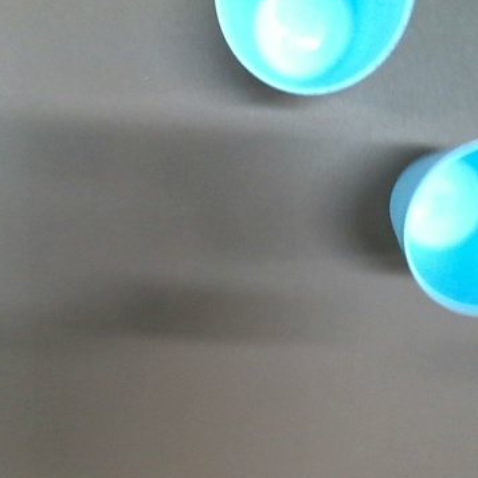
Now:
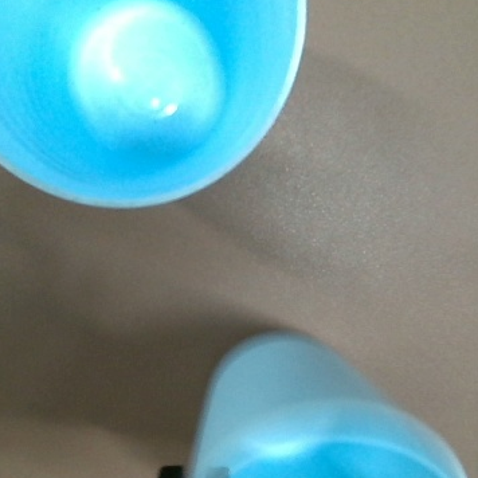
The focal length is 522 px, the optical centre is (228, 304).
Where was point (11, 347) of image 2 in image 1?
[259, 226]
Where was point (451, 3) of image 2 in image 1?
out of view
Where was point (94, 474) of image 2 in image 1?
[331, 296]
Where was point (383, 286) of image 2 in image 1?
out of view
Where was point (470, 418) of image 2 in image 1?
out of view
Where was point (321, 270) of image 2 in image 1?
[450, 108]
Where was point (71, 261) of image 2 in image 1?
[283, 158]
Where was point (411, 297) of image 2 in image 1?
out of view
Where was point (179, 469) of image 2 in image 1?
on the gripper
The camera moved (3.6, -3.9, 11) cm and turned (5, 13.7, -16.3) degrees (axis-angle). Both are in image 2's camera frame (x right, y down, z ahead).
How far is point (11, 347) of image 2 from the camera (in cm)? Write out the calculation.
Same point in image 1: (259, 226)
Lens distortion: small
With the camera's turn undone = (259, 226) rotated by (-5, -13.7, 16.3) degrees = (149, 265)
Parallax in x = 149 - 11 = 138 px
Pixels from centre = 149 - 228 = -79 px
Depth = (focal length * move right - pixels from centre * move ahead) / parallax = (522 * 3.6 - (-79) * 11) / 138 = (1879.2 - (-869)) / 138 = 2748.2 / 138 = 19.9 cm
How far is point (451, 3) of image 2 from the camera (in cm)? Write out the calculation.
Same point in image 1: out of view, so can't triangulate
Depth: about 17.5 cm
